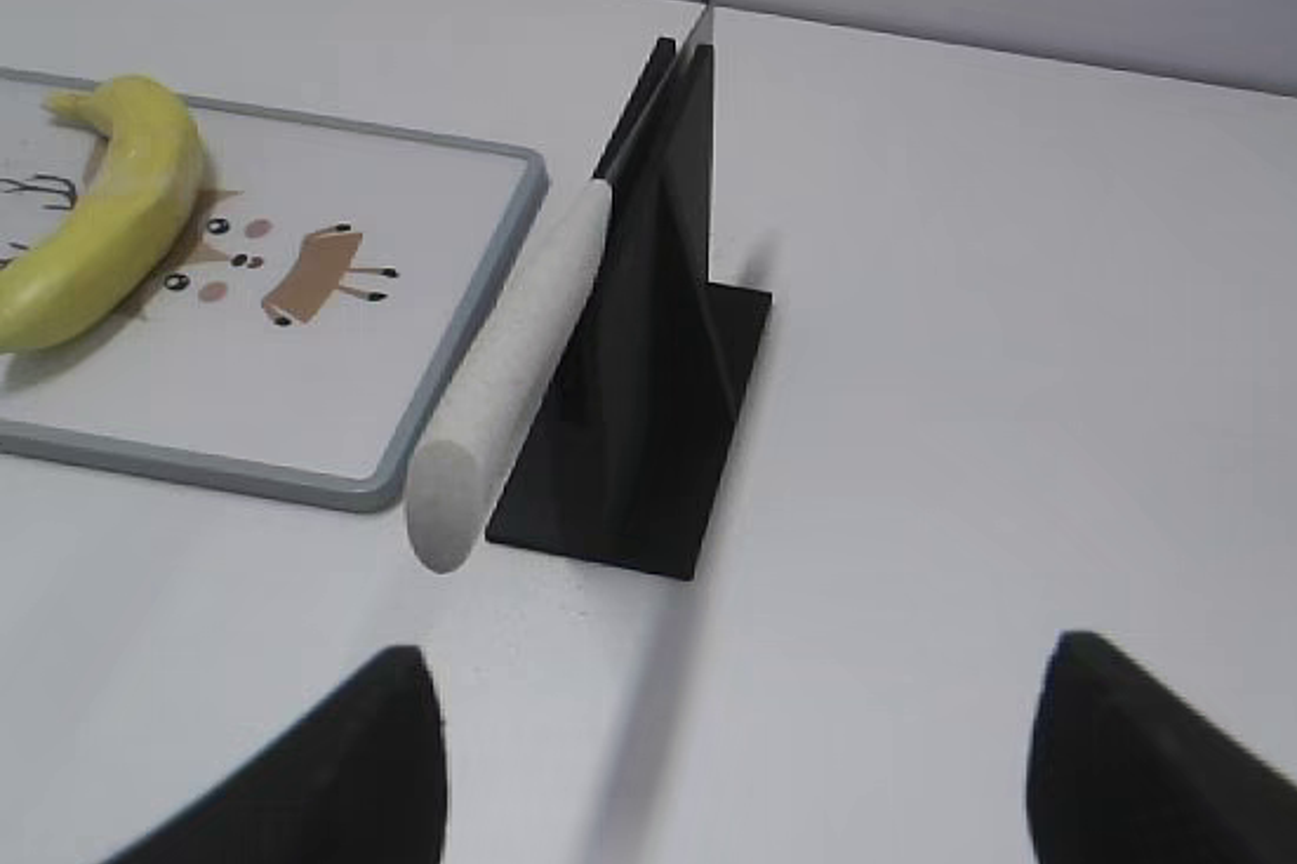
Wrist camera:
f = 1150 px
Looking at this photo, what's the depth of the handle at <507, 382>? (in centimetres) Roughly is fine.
I'd say 27 centimetres.
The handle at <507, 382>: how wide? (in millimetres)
The handle at <507, 382>: about 20 millimetres.
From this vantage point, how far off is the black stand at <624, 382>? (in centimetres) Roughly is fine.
Roughly 38 centimetres.
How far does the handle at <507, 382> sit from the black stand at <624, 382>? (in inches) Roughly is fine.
4 inches or so.
